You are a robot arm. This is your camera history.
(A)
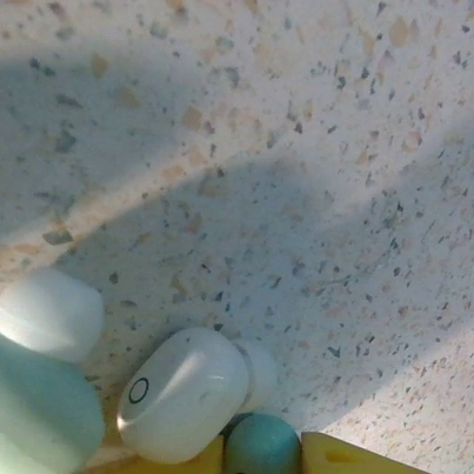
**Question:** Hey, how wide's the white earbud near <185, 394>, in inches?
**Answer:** 0.7

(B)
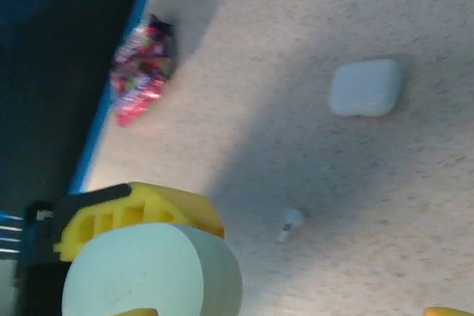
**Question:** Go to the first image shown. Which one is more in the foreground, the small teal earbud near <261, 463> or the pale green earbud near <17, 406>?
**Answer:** pale green earbud

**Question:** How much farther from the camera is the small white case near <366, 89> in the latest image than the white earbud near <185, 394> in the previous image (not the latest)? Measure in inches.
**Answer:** 9.6

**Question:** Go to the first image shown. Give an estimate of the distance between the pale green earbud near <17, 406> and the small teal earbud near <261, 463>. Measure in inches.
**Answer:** 1.8

